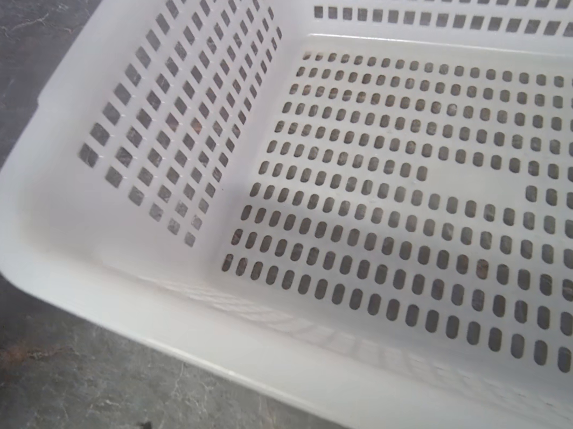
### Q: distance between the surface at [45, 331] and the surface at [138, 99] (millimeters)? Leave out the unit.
150

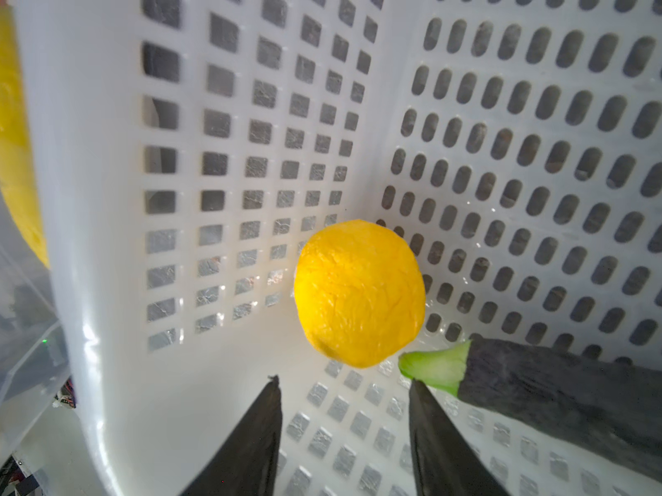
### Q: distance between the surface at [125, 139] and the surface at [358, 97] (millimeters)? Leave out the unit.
85

